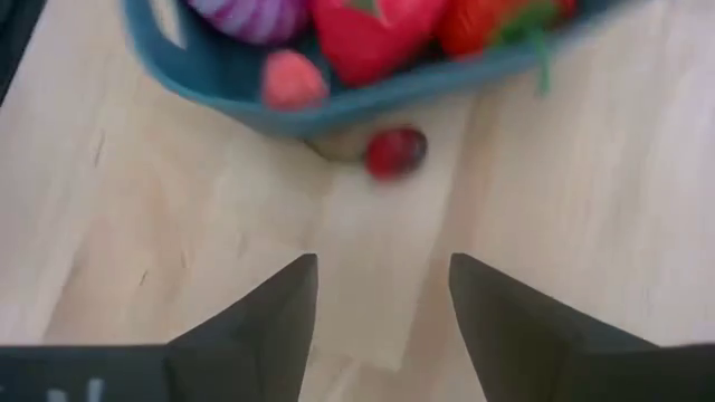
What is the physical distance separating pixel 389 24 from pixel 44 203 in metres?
0.158

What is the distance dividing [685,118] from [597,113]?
0.035 metres

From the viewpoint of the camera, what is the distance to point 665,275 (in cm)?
13.7

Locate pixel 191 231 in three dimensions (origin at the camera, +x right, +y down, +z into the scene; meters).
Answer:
(-0.067, 0.012, 0.147)

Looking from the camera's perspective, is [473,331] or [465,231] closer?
[473,331]

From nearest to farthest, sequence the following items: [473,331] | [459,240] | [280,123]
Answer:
[473,331] → [280,123] → [459,240]

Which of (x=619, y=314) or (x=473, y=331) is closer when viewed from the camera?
(x=473, y=331)

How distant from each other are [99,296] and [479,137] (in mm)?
167

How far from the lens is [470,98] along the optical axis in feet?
0.490

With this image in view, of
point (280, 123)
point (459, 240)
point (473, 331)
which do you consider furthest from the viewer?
point (459, 240)

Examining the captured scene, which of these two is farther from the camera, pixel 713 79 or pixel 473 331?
pixel 713 79

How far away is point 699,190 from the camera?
0.141m

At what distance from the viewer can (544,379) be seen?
6.3 cm

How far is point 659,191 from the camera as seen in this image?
14.2cm

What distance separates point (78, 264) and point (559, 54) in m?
0.218

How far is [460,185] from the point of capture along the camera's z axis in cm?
14.5

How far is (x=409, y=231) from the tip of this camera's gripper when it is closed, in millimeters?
37

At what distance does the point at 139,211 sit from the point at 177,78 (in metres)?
0.078

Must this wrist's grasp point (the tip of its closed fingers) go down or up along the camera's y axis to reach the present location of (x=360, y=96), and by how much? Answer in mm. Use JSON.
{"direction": "up", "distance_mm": 51}

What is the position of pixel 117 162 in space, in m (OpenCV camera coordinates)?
(-0.101, -0.017, 0.153)

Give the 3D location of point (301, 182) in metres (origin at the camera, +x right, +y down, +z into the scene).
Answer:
(-0.022, -0.009, 0.148)

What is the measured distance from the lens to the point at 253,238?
0.146m

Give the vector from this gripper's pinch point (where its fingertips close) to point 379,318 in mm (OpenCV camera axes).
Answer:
(-1, 26, 31)

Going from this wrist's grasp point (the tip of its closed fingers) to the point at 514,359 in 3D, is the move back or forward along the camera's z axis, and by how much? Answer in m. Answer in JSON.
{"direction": "back", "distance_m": 0.036}

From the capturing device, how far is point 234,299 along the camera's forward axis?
0.143 metres

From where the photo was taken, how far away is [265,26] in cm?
12.5

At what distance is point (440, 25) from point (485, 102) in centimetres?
3.8
